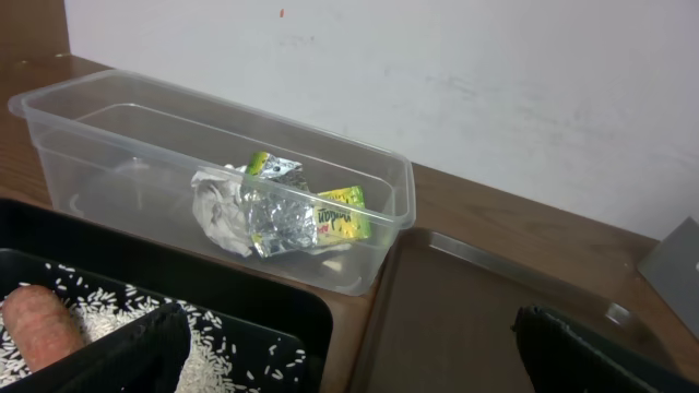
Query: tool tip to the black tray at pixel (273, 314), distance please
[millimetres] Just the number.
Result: 193
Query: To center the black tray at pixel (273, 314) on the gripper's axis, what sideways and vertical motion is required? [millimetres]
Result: left: 60, down: 128
